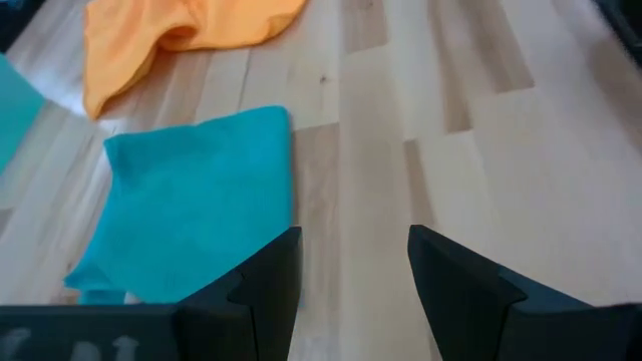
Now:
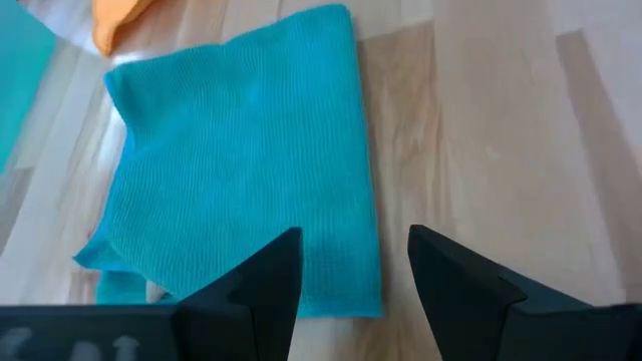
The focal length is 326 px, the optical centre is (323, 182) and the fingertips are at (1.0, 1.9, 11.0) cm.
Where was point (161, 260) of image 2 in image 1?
[142, 277]
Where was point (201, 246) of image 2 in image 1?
[175, 267]
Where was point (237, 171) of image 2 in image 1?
[201, 218]
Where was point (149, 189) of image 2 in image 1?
[134, 225]
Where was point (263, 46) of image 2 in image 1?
[226, 129]
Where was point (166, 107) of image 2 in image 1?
[149, 168]
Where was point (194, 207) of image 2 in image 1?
[167, 241]
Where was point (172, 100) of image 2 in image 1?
[155, 163]
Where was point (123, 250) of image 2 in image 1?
[110, 270]
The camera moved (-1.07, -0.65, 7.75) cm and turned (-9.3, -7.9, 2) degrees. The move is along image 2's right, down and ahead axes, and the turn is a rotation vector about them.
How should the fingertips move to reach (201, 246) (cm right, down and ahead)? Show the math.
In image 1: (175, 267)
Lens distortion: small
Without the rotation = (175, 267) rotated by (9.3, 7.9, -2) degrees = (232, 213)
Shift in y = 213 - 246 = -33 px
Pixels from centre = 213 - 182 = 31 px
Depth = (focal length * move down - pixels from centre * move ahead) / shift = (326 * (-0.65) - 31 * 7.75) / (-33) = (-211.9 - 240.25) / (-33) = -452.15 / (-33) = 13.7 cm
Right of the camera = (x - centre x) * depth / focal length = (201 - 323) * 13.7 / 326 = -5.1 cm
Down from the camera = (y - centre y) * depth / focal length = (246 - 182) * 13.7 / 326 = 2.7 cm
From the fingertips = (right, down, depth) - fingertips = (-5.1, 2.7, 13.7) - (1.0, 1.9, 11.0) = (-6.1, 0.8, 2.7) cm
Between the fingers? no
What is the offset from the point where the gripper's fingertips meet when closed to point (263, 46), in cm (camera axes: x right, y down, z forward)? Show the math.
In image 1: (226, 129)
Lens distortion: small
Without the rotation = (226, 129) rotated by (9.3, 7.9, -2) degrees = (268, 78)
Shift in y = 78 - 46 = 32 px
Pixels from centre = 78 - 182 = -104 px
Depth = (focal length * move down - pixels from centre * move ahead) / shift = (326 * (-0.65) - (-104) * 7.75) / 32 = (-211.9 - (-806)) / 32 = 594.1 / 32 = 18.6 cm
Right of the camera = (x - centre x) * depth / focal length = (263 - 323) * 18.6 / 326 = -3.4 cm
Down from the camera = (y - centre y) * depth / focal length = (46 - 182) * 18.6 / 326 = -7.8 cm
From the fingertips = (right, down, depth) - fingertips = (-3.4, -7.8, 18.6) - (1.0, 1.9, 11.0) = (-4.4, -9.7, 7.6) cm
Between the fingers? no
